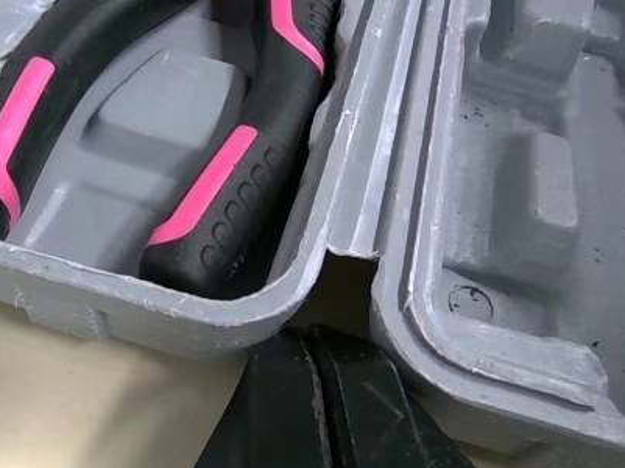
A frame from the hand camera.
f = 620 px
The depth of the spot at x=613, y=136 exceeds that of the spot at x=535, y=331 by 3.3 cm.
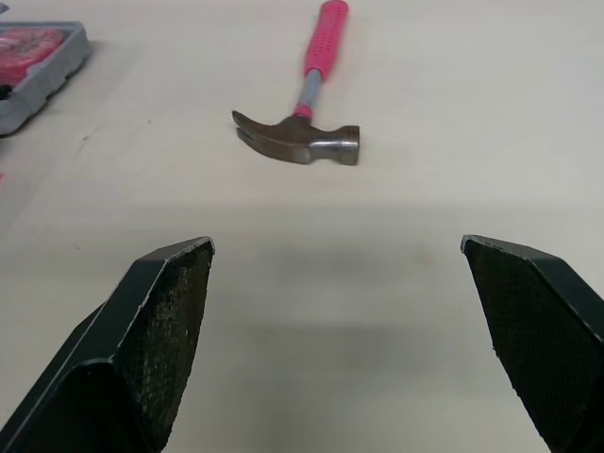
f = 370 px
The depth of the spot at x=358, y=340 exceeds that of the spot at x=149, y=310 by 5.5 cm.
